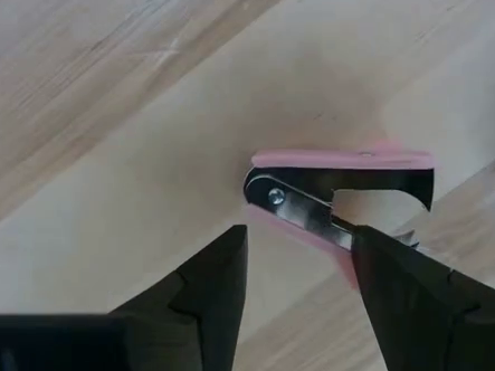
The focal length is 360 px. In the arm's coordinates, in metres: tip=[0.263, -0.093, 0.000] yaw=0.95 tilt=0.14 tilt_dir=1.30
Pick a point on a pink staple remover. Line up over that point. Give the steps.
Pink staple remover: pixel (296, 177)
Going straight down, the gripper lands at: (302, 233)
Gap right in the picture ~ -0.002 m
Gap up in the picture ~ 0.018 m
Picture right, in the arm's axes = (cos(yaw), sin(yaw)) = (cos(0.95), sin(0.95)) = (0.582, 0.813)
Picture up, in the arm's axes = (-sin(yaw), cos(yaw)) = (-0.813, 0.582)
Move = gap right * picture right + gap up * picture up = -0.002 * (0.582, 0.813) + 0.018 * (-0.813, 0.582) = (-0.016, 0.009) m
Target = tip + move = (0.263, -0.093) + (-0.016, 0.009) = (0.247, -0.084) m
Distance to move = sqrt((-0.016)**2 + 0.009**2) = 0.018 m
Lined up to begin with (within 0.02 m)? 0.018 < 0.02, so yes
